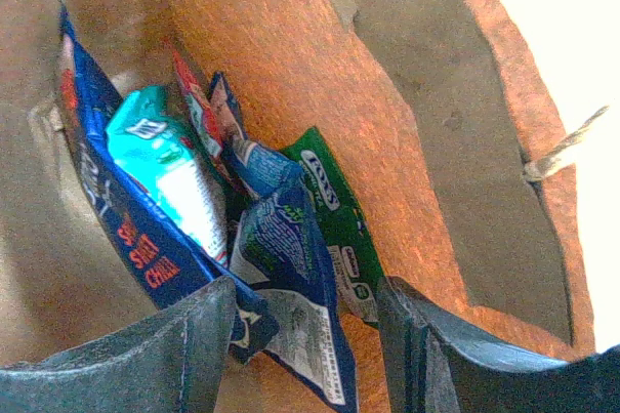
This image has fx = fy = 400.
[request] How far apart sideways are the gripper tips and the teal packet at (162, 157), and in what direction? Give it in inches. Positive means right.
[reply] -3.5
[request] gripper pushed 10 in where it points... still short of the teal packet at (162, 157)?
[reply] nope
